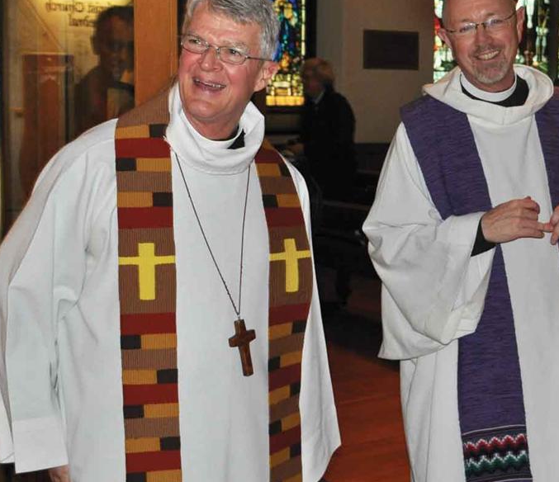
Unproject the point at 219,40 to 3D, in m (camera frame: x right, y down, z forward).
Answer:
(-0.12, -0.39, 2.38)

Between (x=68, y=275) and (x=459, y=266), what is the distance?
1.16 metres

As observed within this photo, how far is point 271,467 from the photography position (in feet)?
8.44

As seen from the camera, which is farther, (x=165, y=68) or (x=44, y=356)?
(x=165, y=68)

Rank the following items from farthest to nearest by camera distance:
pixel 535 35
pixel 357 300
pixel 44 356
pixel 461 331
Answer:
pixel 535 35, pixel 357 300, pixel 461 331, pixel 44 356

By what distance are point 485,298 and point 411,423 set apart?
0.40 m

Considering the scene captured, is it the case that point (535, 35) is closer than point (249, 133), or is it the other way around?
point (249, 133)

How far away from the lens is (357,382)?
677 cm

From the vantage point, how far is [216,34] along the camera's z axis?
2.38 m

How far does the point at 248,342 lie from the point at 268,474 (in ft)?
1.04

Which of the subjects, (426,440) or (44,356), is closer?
(44,356)

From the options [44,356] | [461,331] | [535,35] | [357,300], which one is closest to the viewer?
[44,356]

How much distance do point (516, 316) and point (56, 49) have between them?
1576mm

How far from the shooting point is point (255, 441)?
98.1 inches

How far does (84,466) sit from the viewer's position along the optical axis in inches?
94.7

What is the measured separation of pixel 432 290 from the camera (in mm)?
3203

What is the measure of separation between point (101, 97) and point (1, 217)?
652 millimetres

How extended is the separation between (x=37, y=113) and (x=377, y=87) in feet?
32.7

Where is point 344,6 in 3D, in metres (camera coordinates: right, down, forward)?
(0.70, -2.52, 13.11)

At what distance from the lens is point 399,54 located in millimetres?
13659

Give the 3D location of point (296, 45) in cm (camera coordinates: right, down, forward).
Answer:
(18, -216, 1355)

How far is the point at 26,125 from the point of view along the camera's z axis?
12.6 ft

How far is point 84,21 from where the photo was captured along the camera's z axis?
11.7 ft
